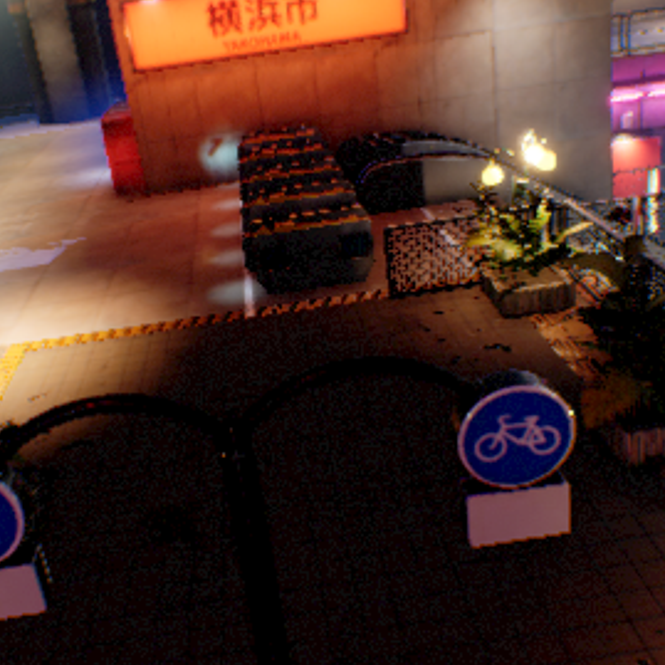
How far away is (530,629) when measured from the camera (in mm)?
6638

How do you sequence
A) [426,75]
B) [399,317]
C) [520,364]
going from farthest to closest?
[426,75]
[399,317]
[520,364]

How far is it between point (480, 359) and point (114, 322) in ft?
19.7

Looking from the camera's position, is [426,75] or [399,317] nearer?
[399,317]

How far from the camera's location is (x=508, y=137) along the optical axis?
20.6 m

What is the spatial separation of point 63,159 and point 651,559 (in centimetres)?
2297

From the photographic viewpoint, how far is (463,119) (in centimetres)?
2024

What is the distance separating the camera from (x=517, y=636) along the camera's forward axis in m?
6.58

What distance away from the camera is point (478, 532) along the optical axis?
4.07 metres

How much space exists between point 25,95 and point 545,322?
38.2 metres

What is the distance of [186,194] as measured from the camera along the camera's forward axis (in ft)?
64.3

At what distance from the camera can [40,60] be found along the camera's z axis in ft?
99.5

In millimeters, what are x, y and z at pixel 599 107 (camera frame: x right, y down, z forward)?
(6846, -5941, 20560)

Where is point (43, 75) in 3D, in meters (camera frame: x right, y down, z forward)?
(-11.97, -10.70, 30.94)

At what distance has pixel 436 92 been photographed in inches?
781

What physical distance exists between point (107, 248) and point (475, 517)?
45.3ft

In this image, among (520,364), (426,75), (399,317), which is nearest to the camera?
(520,364)

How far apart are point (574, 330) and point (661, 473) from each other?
3152 mm

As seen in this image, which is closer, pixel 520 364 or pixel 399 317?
pixel 520 364

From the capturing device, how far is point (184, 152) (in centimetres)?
1966

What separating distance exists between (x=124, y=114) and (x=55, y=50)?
13.5 metres

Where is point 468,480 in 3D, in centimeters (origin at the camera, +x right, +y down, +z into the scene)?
(66, 71, 408)
